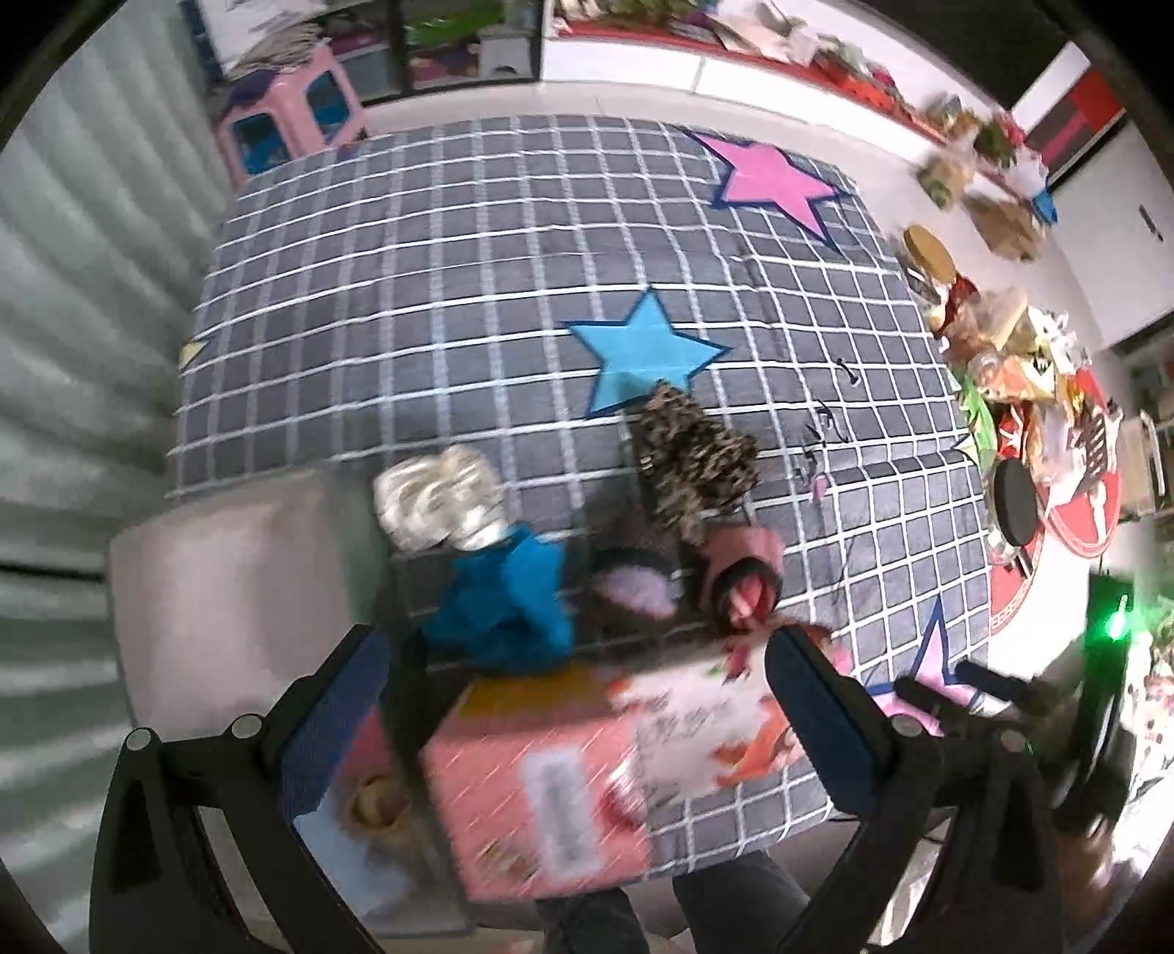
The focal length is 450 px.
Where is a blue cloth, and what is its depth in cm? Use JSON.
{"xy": [503, 617], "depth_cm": 24.5}
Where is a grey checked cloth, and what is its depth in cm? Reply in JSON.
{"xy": [393, 289], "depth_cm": 32.7}
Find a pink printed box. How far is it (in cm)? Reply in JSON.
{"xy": [532, 766], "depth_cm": 14.1}
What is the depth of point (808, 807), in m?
0.274
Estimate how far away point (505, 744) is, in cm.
14.2
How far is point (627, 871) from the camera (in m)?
0.136
